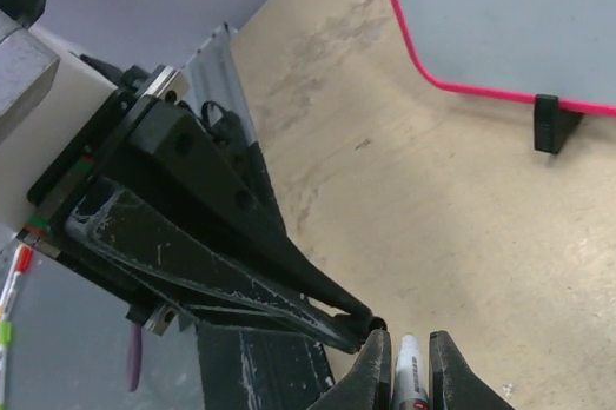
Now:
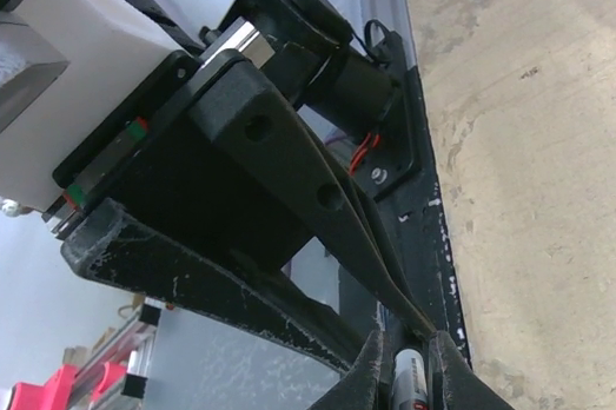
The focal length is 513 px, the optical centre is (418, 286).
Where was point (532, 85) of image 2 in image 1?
[367, 154]
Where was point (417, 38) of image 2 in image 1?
[255, 117]
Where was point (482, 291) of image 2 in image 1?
hidden
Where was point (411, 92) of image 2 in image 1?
[255, 166]
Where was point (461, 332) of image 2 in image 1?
[329, 380]
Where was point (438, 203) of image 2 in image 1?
hidden
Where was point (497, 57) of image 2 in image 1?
[332, 131]
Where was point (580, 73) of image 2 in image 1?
[405, 143]
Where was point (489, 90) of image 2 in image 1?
[328, 160]
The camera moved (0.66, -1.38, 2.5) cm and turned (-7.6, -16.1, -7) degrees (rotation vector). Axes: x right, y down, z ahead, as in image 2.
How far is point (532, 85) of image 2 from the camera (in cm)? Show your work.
Same point in image 1: (367, 154)
Lens distortion: small
Without the rotation = (367, 154) rotated by (7.6, 16.1, 7) degrees = (535, 79)
Parallax in y = 79 - 85 = -6 px, too small to triangulate
Depth: about 34.5 cm
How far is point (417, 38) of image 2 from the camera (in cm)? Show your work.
Same point in image 1: (255, 117)
Lens distortion: small
Without the rotation = (255, 117) rotated by (7.6, 16.1, 7) degrees = (425, 36)
Parallax in x = 425 - 417 = 8 px, too small to triangulate
Depth: about 48.7 cm
